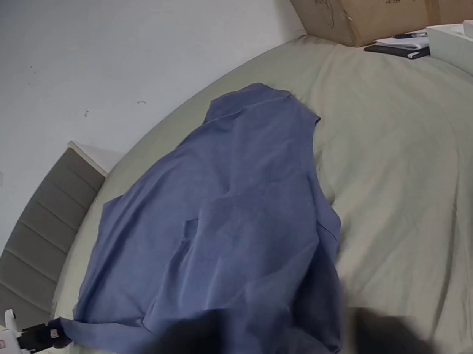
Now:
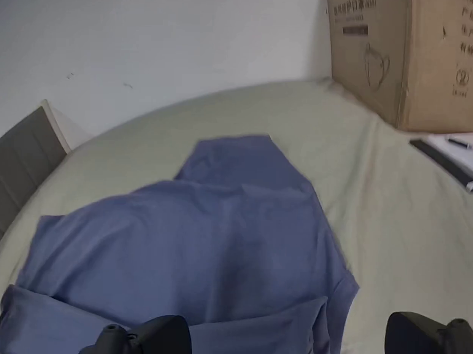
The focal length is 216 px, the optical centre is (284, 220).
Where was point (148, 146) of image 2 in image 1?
[177, 128]
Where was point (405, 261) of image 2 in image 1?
[354, 101]
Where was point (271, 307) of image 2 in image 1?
[269, 146]
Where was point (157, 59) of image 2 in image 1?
[158, 71]
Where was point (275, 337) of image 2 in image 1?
[272, 155]
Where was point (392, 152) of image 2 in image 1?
[347, 58]
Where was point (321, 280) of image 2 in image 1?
[298, 125]
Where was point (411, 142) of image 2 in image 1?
[365, 49]
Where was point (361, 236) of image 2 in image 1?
[322, 101]
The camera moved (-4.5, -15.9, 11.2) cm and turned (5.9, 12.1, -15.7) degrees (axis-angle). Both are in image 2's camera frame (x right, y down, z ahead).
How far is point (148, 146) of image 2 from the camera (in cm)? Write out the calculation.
In image 1: (177, 128)
Lens distortion: too large to triangulate
Depth ≈ 47.4 cm
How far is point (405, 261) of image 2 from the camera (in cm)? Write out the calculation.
In image 1: (354, 101)
Lens distortion: too large to triangulate
Depth ≈ 19.6 cm
